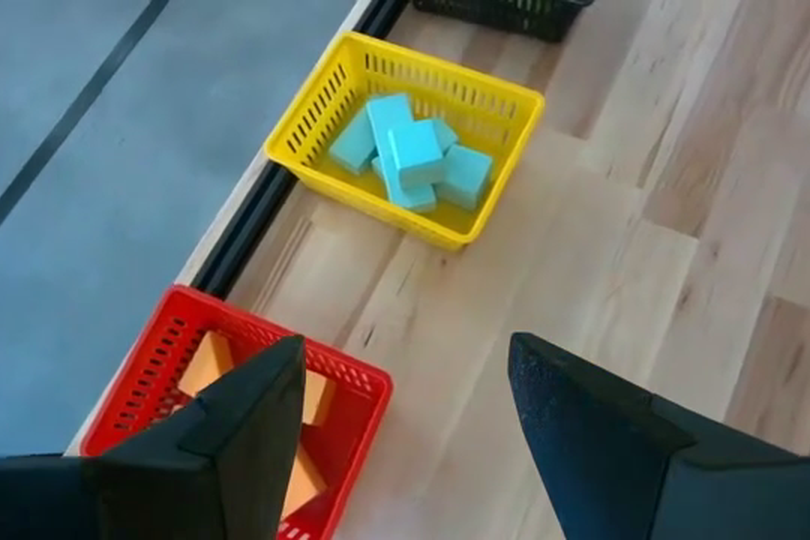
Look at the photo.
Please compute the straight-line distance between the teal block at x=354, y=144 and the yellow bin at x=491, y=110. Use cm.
Roughly 10.0 cm.
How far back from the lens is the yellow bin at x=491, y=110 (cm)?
I'd estimate 32.7 cm.
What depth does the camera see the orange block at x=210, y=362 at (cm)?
Depth: 31.5 cm.
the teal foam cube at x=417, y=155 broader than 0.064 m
No
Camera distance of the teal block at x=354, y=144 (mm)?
360 mm.
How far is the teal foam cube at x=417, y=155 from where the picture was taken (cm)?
Looks like 29.9 cm.
